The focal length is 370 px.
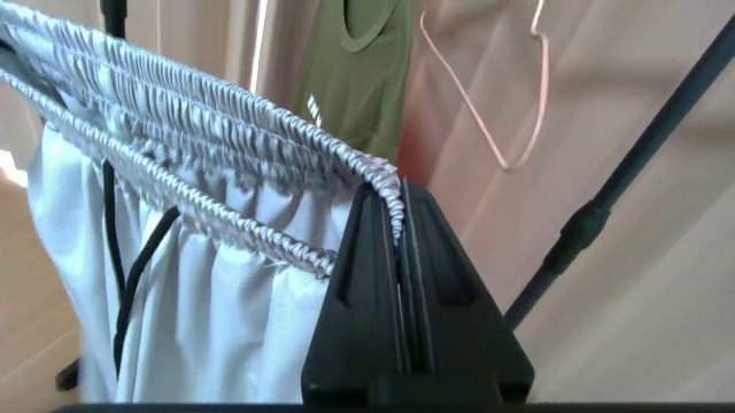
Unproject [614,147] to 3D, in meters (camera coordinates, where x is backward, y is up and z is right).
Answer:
(-0.568, 0.091, 0.381)

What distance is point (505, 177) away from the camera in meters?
0.637

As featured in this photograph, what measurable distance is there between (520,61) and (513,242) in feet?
1.083

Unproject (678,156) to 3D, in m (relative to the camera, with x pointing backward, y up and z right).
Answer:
(-0.555, 0.075, 0.467)

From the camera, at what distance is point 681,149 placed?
1.800 ft

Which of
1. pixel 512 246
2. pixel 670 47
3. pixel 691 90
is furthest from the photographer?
pixel 512 246

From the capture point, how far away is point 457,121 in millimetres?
603

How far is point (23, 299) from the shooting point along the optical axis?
0.926 m

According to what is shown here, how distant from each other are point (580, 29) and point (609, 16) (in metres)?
0.033

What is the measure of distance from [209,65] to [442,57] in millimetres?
399

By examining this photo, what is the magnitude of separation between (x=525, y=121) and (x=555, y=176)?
0.367ft

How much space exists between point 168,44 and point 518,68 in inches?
22.38

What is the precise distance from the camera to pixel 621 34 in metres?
0.480

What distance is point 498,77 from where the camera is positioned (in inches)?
21.78

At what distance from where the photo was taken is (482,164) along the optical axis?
0.633 m

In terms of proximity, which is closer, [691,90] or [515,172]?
[691,90]

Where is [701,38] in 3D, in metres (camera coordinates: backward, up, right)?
(-0.468, 0.213, 0.423)

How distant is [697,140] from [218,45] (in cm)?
75.5

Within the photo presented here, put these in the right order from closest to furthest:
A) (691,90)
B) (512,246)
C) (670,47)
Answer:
1. (691,90)
2. (670,47)
3. (512,246)

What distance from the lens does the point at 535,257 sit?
71.3 centimetres

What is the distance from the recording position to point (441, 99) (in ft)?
1.934

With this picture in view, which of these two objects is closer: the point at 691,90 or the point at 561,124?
the point at 691,90

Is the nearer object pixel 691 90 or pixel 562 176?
pixel 691 90
